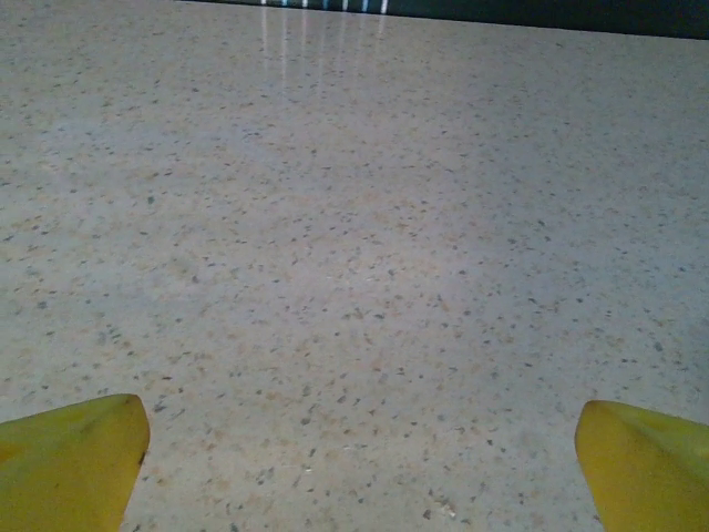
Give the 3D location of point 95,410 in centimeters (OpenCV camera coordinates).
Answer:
(-5.0, 2.8, 8.2)

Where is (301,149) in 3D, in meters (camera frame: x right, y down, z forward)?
(-0.032, -0.070, 0.260)

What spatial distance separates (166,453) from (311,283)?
0.089m

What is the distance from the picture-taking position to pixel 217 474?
0.145 metres

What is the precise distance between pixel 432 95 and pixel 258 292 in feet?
0.696

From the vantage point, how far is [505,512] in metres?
0.148

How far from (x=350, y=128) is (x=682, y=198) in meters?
0.221

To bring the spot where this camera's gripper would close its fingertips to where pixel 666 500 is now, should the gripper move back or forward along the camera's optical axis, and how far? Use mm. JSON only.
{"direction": "back", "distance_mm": 25}

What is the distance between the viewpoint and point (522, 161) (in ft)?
0.920

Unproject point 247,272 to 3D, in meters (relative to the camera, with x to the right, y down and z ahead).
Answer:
(-0.049, 0.003, 0.198)

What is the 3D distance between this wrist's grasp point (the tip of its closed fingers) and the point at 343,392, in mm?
77

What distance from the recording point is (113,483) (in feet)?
0.275

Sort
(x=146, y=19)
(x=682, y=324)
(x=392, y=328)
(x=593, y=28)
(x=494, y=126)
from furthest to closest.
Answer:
(x=593, y=28), (x=146, y=19), (x=494, y=126), (x=682, y=324), (x=392, y=328)

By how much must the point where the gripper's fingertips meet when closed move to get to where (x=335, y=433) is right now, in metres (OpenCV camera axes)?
(-0.008, 0.028, 0.065)

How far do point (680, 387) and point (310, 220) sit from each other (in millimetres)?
187

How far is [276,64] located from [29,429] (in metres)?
0.303

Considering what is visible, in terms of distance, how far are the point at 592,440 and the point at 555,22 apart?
49.0cm

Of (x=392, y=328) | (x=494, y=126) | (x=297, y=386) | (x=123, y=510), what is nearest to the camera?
(x=123, y=510)

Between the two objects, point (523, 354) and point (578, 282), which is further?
point (578, 282)

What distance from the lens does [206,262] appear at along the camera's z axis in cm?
19.9

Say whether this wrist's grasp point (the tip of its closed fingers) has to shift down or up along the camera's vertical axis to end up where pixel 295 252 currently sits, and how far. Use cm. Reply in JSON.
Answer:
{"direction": "up", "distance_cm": 4.1}

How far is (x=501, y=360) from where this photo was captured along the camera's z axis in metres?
0.186

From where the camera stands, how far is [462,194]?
25.2 cm

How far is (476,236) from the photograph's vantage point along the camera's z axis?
231 millimetres

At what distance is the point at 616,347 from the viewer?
0.649 ft

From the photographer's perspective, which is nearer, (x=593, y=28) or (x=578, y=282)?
(x=578, y=282)

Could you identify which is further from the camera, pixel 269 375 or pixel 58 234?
pixel 58 234
